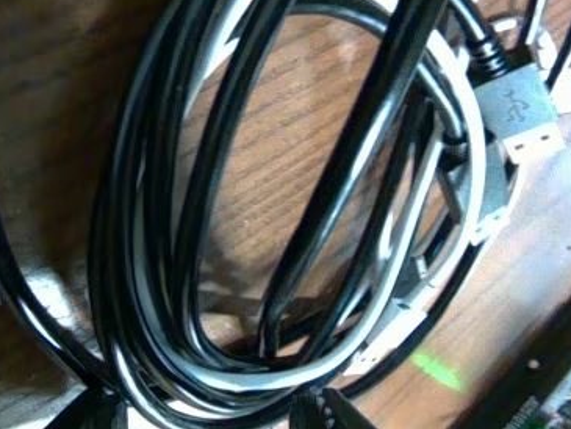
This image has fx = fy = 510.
Which sits in front relative to the camera, the point at x=263, y=168 or the point at x=50, y=296? -> the point at x=50, y=296
How long would a straight line from the point at x=352, y=235 to the point at x=502, y=313 be? -> roughly 19.6 centimetres
What's the spatial distance between the point at x=263, y=168 and the point at x=183, y=55? -> roughly 3.6 centimetres
So how far away from us is the point at x=352, y=235 in this picture? -> roughly 14.1 centimetres
Okay, how far behind the point at x=183, y=55 does the point at x=502, y=313 sit? -> roughly 22.6 centimetres
What's the as-the-crow-flies distance from the point at x=50, y=296 to the point at x=560, y=298? -> roughly 40.5 centimetres
Can you tell if the point at x=560, y=298 is more than 62 centimetres away from the camera? -> no
Give me the range from the camera to the point at x=332, y=72. -> roughly 10.9 centimetres
